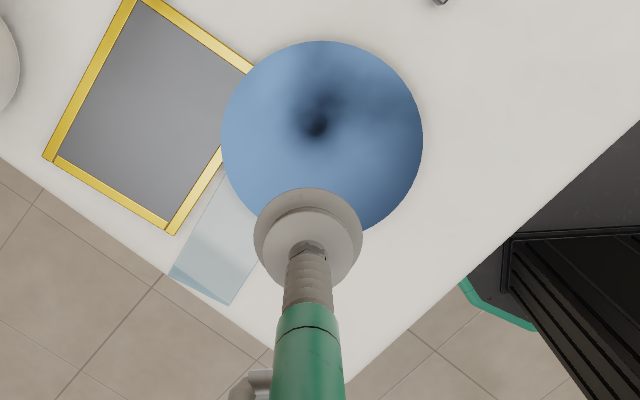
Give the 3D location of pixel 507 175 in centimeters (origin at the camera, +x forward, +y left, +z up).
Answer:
(31.2, -12.6, 1.6)

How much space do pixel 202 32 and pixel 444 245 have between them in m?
0.21

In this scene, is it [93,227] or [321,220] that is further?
[93,227]

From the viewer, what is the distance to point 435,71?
28.9 cm

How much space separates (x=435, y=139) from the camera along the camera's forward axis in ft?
0.99

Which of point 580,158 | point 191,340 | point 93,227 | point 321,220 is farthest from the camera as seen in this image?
point 191,340

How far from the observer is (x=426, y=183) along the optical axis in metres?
0.31

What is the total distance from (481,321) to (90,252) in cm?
103.5

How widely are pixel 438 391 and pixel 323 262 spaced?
1.31 m

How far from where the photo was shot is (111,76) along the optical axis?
0.942ft

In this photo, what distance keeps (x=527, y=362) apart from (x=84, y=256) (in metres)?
1.22

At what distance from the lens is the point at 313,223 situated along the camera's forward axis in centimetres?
17.1

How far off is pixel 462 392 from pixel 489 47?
1.26 meters

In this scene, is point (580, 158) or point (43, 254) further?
point (43, 254)

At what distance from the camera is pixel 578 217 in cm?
87.1

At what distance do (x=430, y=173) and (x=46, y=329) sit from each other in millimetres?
1295

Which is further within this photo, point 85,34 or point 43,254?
point 43,254

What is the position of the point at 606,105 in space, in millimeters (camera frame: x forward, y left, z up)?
(296, -183, 60)

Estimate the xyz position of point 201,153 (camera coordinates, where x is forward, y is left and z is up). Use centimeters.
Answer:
(30.3, 7.8, 3.1)

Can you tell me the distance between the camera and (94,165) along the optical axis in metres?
0.31

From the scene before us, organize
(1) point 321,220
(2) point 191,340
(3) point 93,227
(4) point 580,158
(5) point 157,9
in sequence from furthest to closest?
(2) point 191,340, (3) point 93,227, (4) point 580,158, (5) point 157,9, (1) point 321,220

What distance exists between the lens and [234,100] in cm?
28.7

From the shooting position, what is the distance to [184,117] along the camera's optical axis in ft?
0.97
